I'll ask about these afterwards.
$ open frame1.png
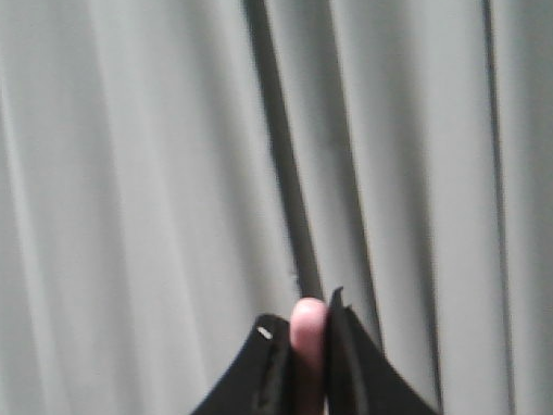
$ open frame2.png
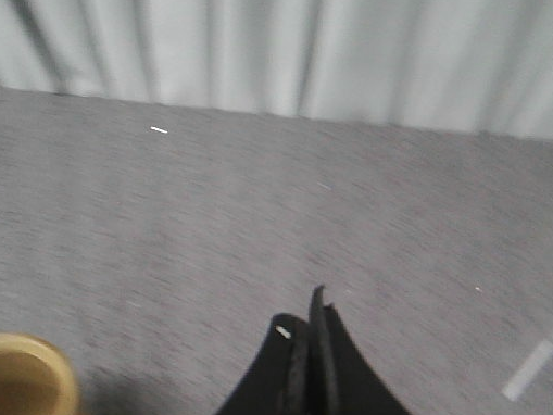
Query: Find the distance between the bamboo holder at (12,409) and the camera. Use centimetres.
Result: 32.8 cm
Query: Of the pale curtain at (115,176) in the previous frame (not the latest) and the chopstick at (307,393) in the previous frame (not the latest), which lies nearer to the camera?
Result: the chopstick
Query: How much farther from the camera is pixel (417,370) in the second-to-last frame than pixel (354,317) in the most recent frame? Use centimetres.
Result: 14.1 cm
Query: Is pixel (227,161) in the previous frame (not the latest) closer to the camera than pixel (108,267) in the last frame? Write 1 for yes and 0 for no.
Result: 0
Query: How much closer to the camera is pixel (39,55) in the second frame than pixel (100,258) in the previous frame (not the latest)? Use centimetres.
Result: 18.3 cm
